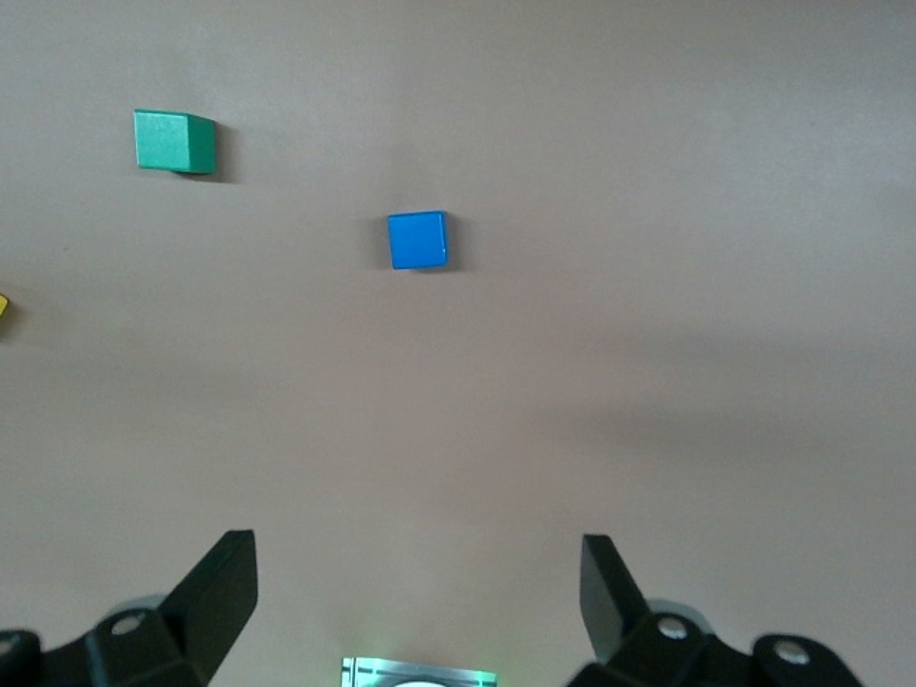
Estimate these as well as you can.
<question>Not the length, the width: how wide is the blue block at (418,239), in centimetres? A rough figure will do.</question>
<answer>~5 centimetres</answer>
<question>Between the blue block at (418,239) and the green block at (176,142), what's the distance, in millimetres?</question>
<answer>~228 millimetres</answer>
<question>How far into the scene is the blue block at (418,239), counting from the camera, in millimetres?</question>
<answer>~498 millimetres</answer>
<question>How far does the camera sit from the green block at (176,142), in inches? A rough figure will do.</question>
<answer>~19 inches</answer>
